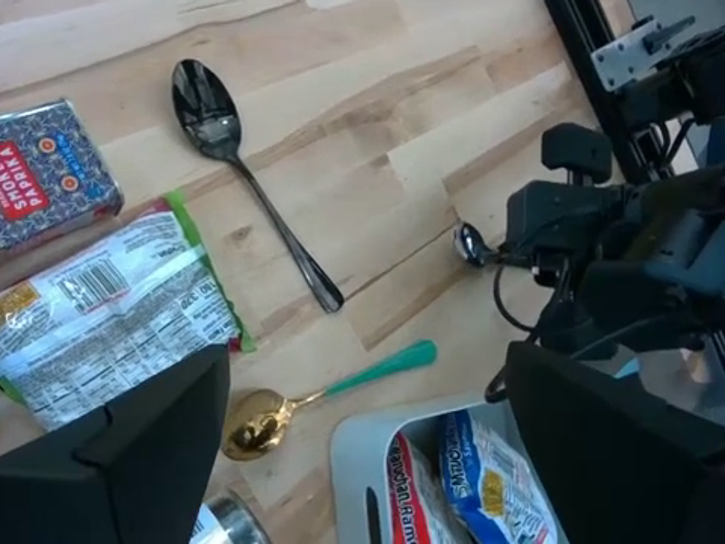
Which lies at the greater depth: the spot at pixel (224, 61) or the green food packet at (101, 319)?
The spot at pixel (224, 61)
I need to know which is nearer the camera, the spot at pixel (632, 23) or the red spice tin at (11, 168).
The red spice tin at (11, 168)
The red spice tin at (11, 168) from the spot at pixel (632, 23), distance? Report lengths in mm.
747 millimeters
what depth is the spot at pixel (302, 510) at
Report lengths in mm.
338 millimeters
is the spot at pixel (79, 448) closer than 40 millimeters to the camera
No
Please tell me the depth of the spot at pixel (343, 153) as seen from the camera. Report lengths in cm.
40.2 centimeters
